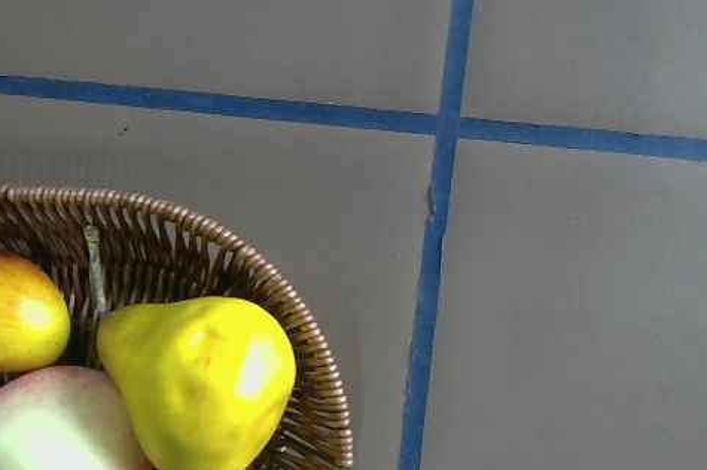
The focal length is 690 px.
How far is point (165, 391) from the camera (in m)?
0.26
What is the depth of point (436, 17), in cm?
33.0
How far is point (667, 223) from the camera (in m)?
0.32
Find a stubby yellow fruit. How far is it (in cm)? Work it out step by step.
Pixel: (201, 369)
Opposite edges: (172, 303), (248, 463)
Size in pixels = sqrt((248 - 172)^2 + (463 - 303)^2) = 177 px
Real size: about 7.2 cm
Depth = focal length * real size / size in pixels = 690 * 7.2 / 177 = 28.1 cm
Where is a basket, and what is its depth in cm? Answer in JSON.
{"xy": [164, 252], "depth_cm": 32.2}
